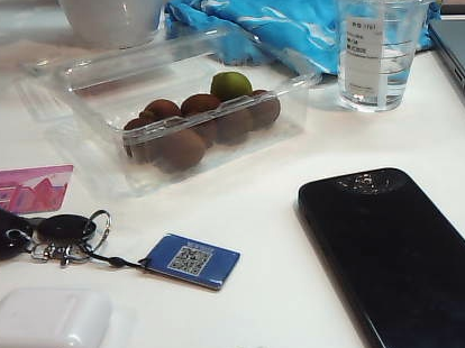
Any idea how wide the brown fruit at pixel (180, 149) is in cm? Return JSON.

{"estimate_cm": 3.0}

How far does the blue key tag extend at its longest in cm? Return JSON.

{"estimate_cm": 4.9}

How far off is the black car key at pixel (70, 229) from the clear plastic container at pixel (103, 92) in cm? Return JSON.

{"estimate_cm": 20.5}

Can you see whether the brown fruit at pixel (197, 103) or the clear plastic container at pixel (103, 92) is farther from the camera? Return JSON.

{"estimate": "clear plastic container"}

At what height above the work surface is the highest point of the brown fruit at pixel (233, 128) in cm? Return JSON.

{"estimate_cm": 4.2}

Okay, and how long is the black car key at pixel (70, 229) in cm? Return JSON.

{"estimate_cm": 3.5}

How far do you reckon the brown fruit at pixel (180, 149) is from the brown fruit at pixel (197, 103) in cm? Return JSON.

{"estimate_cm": 6.4}

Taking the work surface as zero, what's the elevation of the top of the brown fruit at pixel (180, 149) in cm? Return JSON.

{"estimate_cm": 4.2}

